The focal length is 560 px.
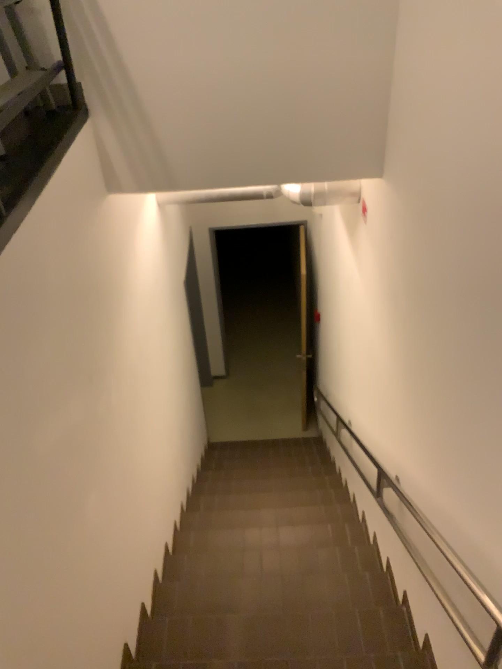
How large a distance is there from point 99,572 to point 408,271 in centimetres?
155

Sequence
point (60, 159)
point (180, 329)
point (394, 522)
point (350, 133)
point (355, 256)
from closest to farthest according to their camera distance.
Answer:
point (60, 159)
point (350, 133)
point (394, 522)
point (355, 256)
point (180, 329)

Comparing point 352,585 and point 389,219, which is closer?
point 389,219

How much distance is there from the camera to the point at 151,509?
9.50 ft

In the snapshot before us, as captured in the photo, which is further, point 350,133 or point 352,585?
point 352,585

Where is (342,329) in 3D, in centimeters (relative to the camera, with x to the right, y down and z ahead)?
(64, 1, 390)

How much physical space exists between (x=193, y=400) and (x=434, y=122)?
353cm

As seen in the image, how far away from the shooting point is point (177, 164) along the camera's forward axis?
7.84 feet

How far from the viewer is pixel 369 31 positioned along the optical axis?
6.92 ft

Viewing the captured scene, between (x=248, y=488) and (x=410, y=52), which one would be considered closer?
(x=410, y=52)

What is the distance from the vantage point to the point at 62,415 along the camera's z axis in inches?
67.1

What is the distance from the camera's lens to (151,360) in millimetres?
3238

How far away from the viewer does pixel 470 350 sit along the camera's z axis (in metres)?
1.54

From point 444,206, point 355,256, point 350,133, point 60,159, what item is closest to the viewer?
point 444,206

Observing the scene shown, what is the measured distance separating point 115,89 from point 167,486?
7.24 ft

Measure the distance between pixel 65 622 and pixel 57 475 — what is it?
41 centimetres

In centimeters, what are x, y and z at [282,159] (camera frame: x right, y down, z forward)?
(14, -71, 238)

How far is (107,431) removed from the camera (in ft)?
7.16

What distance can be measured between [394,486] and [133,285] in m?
1.61

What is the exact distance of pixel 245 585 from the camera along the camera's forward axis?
109 inches

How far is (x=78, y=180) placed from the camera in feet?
6.76

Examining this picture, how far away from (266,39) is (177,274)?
2617 millimetres

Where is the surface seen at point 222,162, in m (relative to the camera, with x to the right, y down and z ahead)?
(-0.12, -0.70, 2.38)
